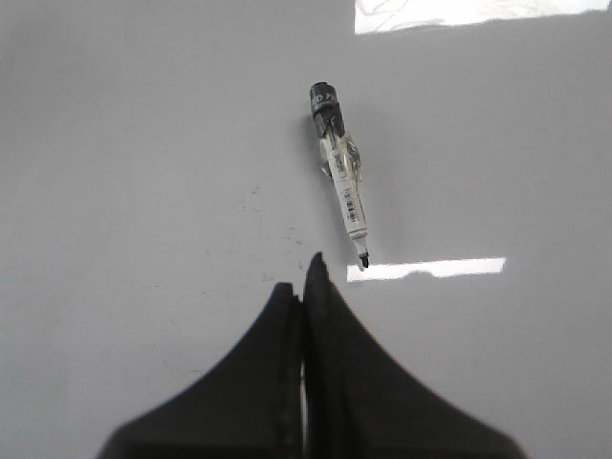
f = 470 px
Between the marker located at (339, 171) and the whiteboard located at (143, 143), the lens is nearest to the marker.
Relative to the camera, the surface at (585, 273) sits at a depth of 33 cm.
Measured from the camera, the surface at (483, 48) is 37 cm away.
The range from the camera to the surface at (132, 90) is 37 cm.
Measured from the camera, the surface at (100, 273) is 34 cm away.
